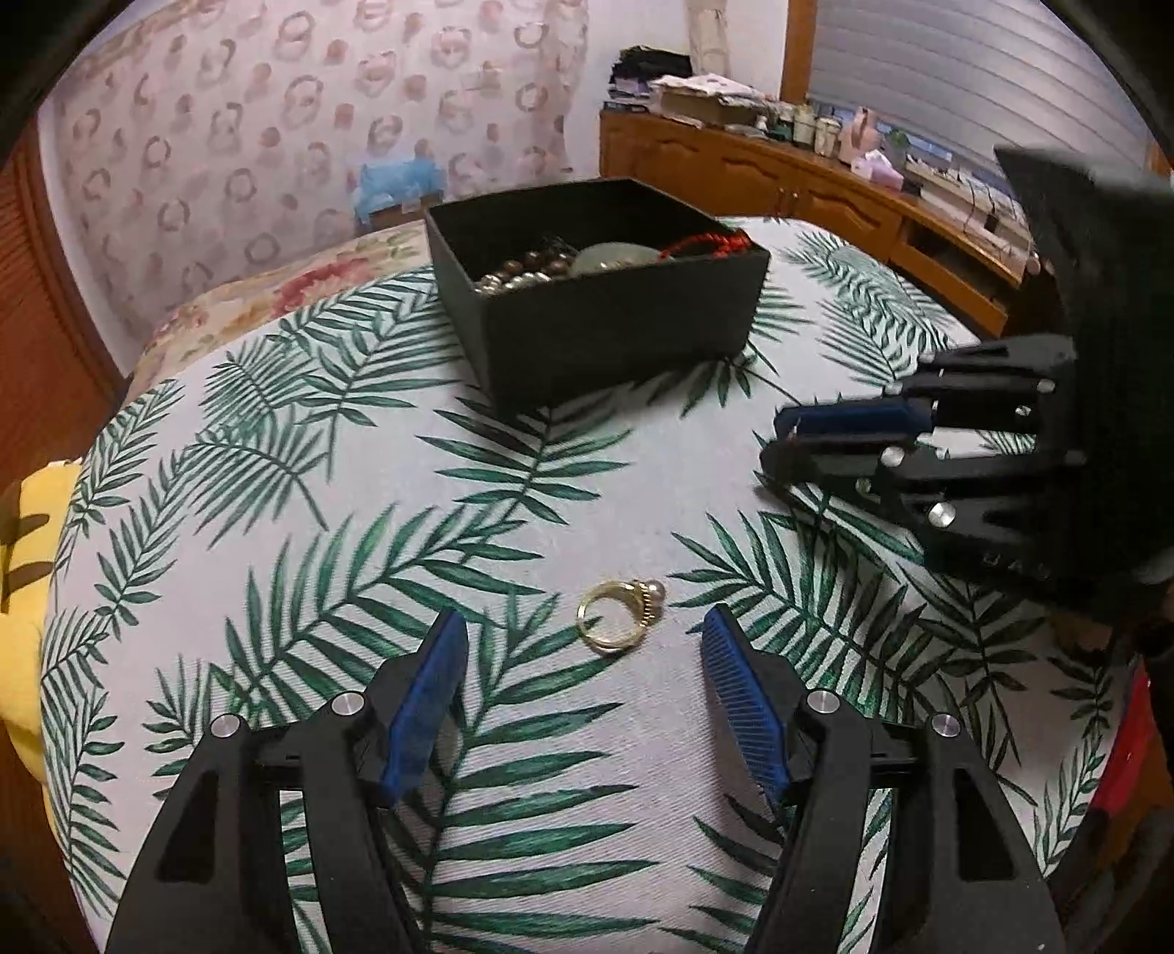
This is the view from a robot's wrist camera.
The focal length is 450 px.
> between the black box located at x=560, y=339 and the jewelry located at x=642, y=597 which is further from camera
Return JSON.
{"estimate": "black box"}
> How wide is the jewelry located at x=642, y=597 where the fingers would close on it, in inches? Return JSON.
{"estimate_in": 1.0}
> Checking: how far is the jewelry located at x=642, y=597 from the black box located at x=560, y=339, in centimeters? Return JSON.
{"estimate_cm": 9.4}
